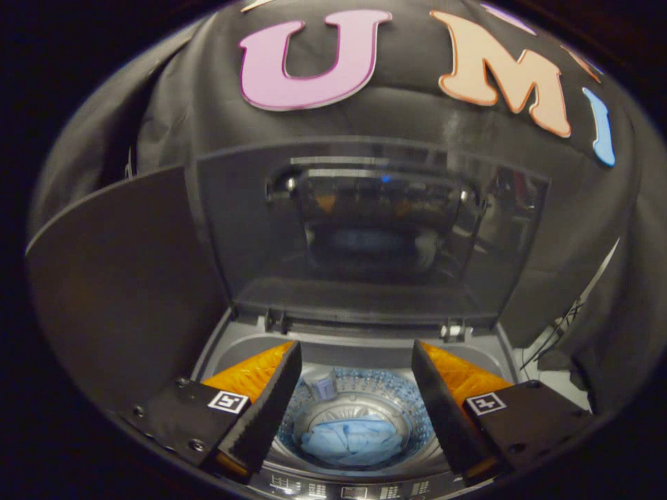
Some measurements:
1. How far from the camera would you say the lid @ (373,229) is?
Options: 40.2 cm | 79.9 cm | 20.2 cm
20.2 cm
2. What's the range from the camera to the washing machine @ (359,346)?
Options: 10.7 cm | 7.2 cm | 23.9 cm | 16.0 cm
23.9 cm
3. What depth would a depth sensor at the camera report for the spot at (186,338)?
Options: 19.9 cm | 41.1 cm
19.9 cm
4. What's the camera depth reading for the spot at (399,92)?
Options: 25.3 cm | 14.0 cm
25.3 cm
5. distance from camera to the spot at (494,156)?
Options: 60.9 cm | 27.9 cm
27.9 cm
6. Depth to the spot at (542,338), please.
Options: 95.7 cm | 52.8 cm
52.8 cm
